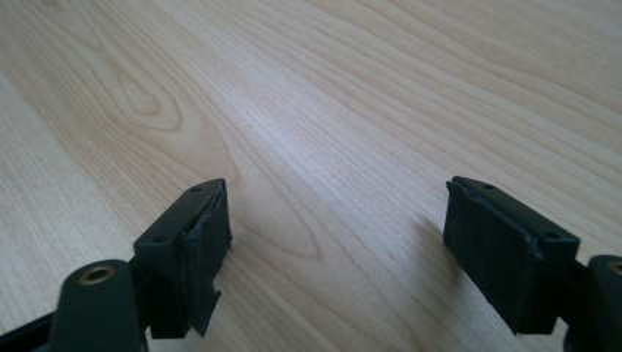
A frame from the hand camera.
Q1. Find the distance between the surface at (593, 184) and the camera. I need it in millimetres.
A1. Estimated at 119 mm.

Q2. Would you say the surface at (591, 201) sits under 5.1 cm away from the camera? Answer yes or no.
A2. no

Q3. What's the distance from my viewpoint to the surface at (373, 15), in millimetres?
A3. The depth is 168 mm.

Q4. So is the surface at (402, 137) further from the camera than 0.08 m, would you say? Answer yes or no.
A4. yes

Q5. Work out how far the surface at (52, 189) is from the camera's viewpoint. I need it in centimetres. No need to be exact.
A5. 12 cm.

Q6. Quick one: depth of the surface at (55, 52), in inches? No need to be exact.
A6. It's 6 in away.

